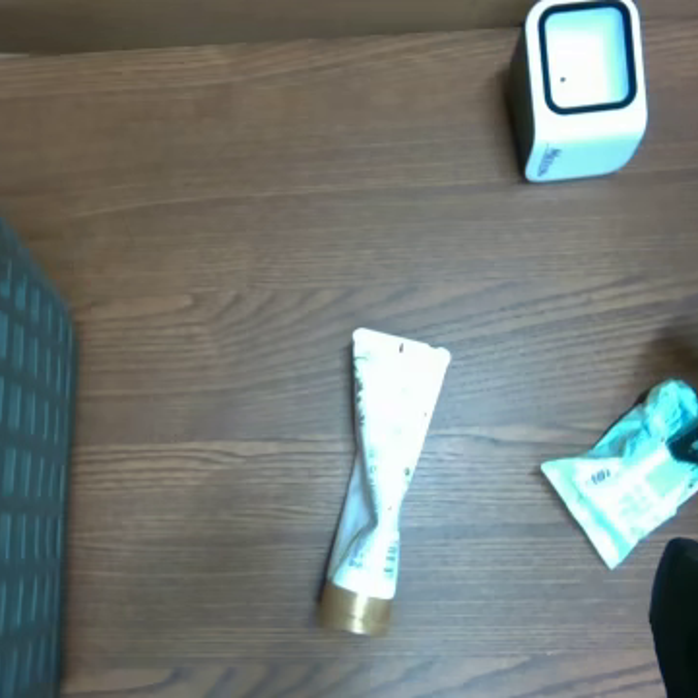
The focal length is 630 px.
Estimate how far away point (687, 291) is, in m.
0.51
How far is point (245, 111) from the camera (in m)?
0.57
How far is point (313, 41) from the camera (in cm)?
58.9
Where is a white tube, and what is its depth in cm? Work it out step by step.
Position in the image: (400, 365)
Opposite edges: (367, 632), (402, 337)
Size in pixels = √((402 - 367)² + (632 - 337)²) = 297 px
True size ≈ 20.9 cm
Distance = focal length × true size / size in pixels = 630 × 20.9 / 297 = 44.3 cm
